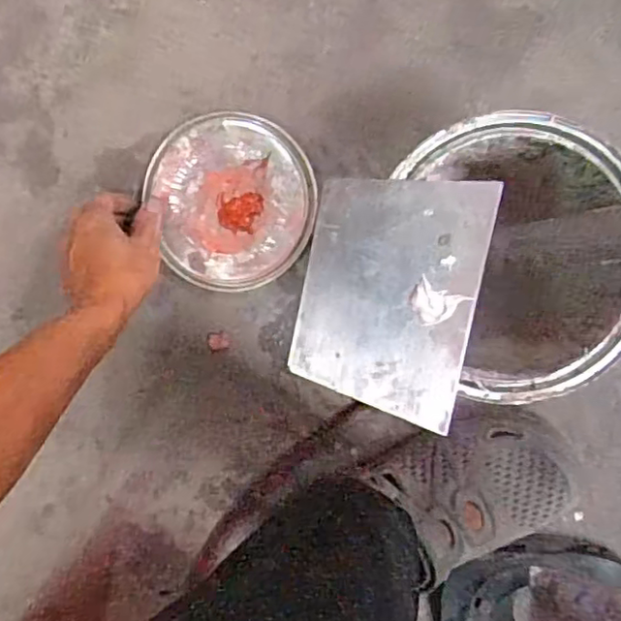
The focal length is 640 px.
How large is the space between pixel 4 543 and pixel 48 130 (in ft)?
1.308

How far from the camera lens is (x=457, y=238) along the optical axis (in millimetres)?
363

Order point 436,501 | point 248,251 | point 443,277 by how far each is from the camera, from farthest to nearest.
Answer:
point 248,251 > point 436,501 > point 443,277

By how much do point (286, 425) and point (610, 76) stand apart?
1.360 ft

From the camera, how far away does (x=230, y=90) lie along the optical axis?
1.898 ft

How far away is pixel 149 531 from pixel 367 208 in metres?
0.412

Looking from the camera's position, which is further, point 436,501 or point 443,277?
point 436,501

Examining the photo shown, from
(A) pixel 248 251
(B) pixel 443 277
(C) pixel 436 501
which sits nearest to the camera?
(B) pixel 443 277

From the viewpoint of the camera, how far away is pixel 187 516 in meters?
0.610

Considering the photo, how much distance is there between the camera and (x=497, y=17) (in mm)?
544

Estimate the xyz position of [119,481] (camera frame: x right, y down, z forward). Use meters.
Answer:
(-0.184, 0.165, 0.625)

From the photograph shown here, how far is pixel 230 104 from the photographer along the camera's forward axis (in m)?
0.578

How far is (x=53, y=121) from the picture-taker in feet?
1.960

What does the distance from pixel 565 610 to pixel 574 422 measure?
251mm

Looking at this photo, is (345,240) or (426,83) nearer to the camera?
(345,240)

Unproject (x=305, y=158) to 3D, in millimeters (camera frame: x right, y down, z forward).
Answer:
(-4, -134, 562)

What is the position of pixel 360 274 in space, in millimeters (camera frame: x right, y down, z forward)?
(30, -21, 372)

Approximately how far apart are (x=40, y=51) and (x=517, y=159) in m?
0.438

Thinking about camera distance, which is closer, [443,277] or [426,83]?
[443,277]

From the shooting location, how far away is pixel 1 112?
1.974 ft

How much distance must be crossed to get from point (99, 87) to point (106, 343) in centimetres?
25.9

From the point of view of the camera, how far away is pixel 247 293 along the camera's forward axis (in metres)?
0.587

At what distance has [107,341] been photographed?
476 millimetres
